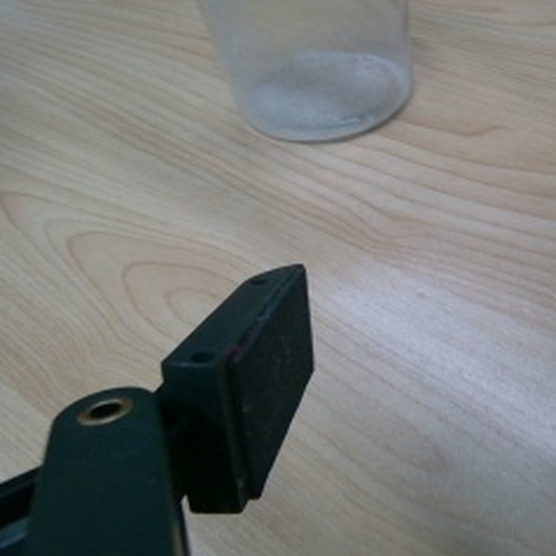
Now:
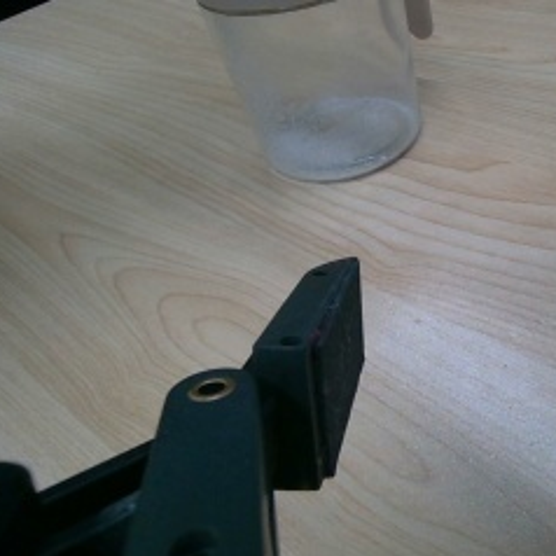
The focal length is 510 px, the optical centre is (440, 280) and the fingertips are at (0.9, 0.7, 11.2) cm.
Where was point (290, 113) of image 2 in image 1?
[269, 66]
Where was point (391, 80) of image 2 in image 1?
[381, 36]
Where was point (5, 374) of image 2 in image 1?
out of view
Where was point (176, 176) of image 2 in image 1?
[137, 131]
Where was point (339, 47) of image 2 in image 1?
[326, 1]
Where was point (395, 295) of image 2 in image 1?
[395, 266]
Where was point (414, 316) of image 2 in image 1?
[417, 289]
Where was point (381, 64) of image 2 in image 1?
[371, 18]
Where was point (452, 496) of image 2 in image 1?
[470, 485]
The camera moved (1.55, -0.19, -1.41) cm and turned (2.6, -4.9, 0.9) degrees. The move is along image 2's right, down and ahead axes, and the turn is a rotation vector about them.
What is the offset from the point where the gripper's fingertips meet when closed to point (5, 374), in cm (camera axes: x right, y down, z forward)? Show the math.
In image 1: out of view, so can't triangulate
Depth by eye ≈ 17.8 cm
Right of the camera ≈ -15.4 cm
Down from the camera ≈ 3.4 cm
Offset = (right, down, depth) − fingertips = (-15.4, 3.4, 17.8) − (0.9, 0.7, 11.2) = (-16.3, 2.7, 6.6) cm
Would closing now pinch that exact spot? no
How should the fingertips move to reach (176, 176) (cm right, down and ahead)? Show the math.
In image 1: (137, 131)
Lens distortion: small
Without the rotation = (137, 131) rotated by (-2.6, 4.9, -0.9) degrees = (194, 166)
Disparity in x = 194 − 176 = 18 px
Pixels from centre = 194 − 440 = -246 px
Depth = (focal length × move right − pixels from centre × move ahead) ÷ disparity = (510 × 1.55 − (-246) × (-1.41)) ÷ 18 = (790.5 − 346.86) ÷ 18 = 443.64 ÷ 18 = 24.6 cm
Right of the camera ≈ -12.9 cm
Down from the camera ≈ -5.0 cm
Offset = (right, down, depth) − fingertips = (-12.9, -5.0, 24.6) − (0.9, 0.7, 11.2) = (-13.8, -5.7, 13.4) cm
Would closing now pinch that exact spot? no
